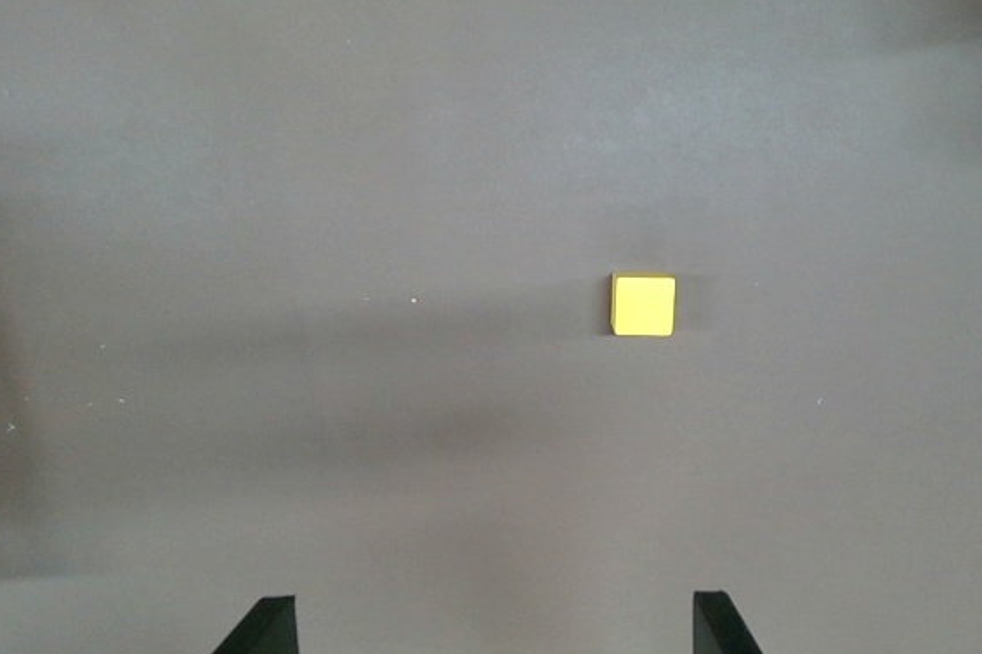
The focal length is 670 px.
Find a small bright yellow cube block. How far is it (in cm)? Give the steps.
Pixel: (642, 311)
Endpoints: (611, 304), (674, 304)
Apparent span = 674 - 611 = 63 px
Real span ~ 5.2 cm
Distance = focal length * real span / apparent span = 670 * 5.2 / 63 = 55.3 cm
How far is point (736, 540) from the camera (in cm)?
66.5
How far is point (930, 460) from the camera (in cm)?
63.6
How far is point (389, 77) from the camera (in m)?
0.578
